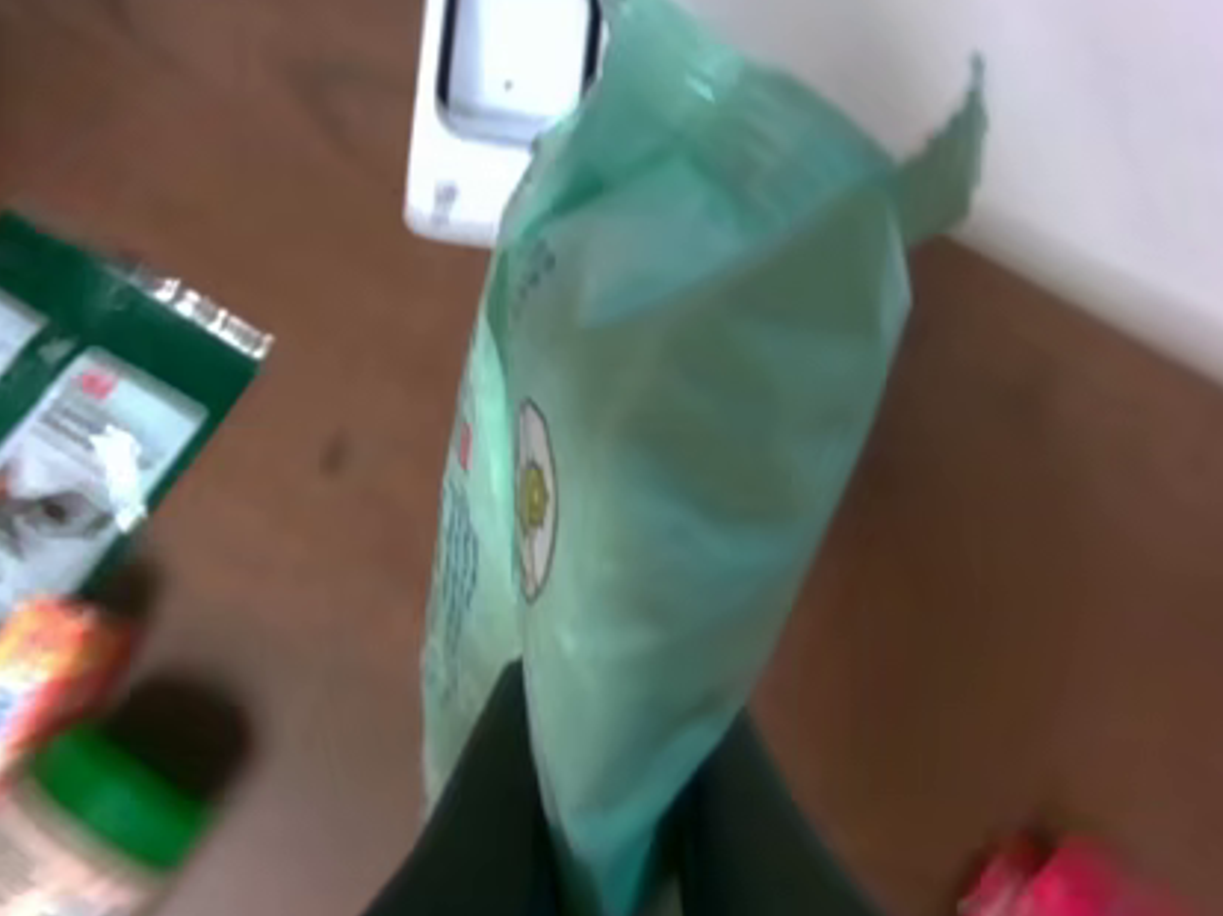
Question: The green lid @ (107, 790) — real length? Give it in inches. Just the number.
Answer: 2.5

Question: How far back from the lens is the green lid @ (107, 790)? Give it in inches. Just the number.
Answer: 13.6

